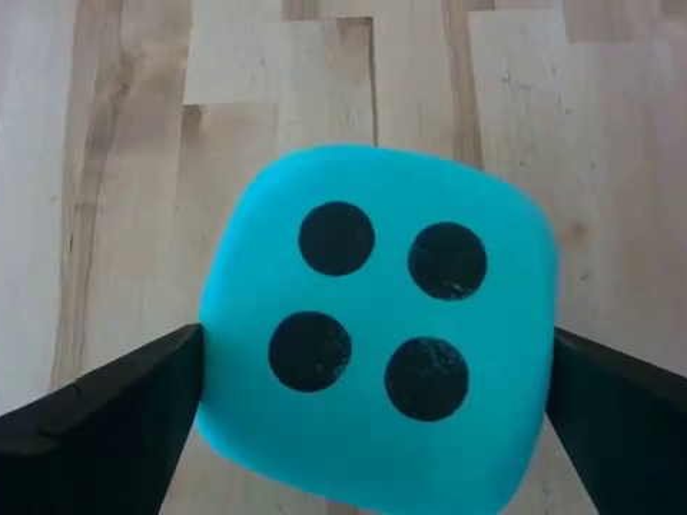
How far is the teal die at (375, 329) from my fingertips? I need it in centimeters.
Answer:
1.4 centimeters
